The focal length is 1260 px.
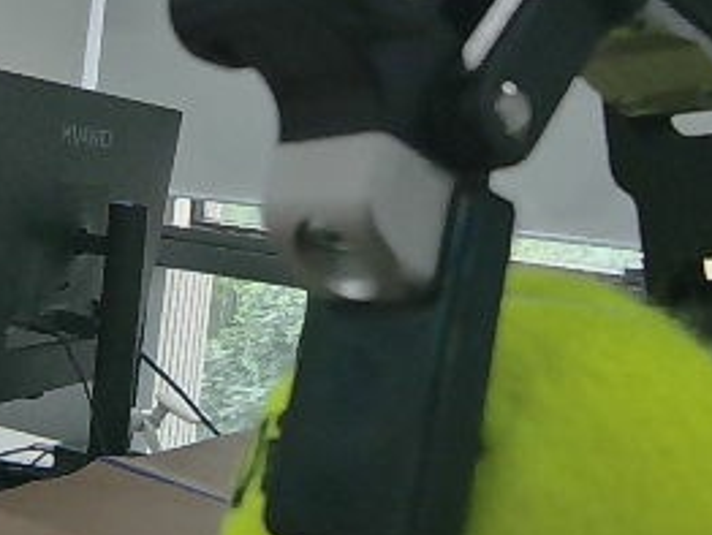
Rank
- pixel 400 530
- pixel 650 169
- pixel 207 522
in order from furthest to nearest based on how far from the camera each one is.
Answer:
pixel 207 522 → pixel 650 169 → pixel 400 530

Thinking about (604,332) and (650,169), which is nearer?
(604,332)

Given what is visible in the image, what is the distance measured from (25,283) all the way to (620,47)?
1130mm

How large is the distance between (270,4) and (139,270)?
119.6 centimetres

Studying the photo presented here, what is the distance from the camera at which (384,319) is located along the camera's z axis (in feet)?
0.42

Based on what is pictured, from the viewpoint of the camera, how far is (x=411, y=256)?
0.409 ft

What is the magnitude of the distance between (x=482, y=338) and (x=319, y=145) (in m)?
0.03

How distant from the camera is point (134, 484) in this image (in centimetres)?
110.1

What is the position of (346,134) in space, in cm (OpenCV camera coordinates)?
(-0.1, -1.3, 12.3)

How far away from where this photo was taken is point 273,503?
13.3 cm

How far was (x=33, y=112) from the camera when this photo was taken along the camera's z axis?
1.20 meters

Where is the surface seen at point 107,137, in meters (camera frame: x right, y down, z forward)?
(-0.269, -0.140, 1.348)

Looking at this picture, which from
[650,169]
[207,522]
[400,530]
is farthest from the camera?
[207,522]

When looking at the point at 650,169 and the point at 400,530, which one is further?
the point at 650,169

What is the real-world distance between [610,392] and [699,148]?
72 millimetres

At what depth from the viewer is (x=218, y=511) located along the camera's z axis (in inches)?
41.40

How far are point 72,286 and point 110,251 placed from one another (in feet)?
0.23

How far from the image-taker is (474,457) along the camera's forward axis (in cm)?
12.7

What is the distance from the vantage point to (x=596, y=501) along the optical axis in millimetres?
130

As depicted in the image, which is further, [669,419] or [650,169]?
[650,169]

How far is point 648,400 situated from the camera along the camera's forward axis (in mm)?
135

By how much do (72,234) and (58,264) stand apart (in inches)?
1.50

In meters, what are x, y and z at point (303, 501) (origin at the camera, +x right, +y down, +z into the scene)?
(-0.005, 0.023, 0.130)
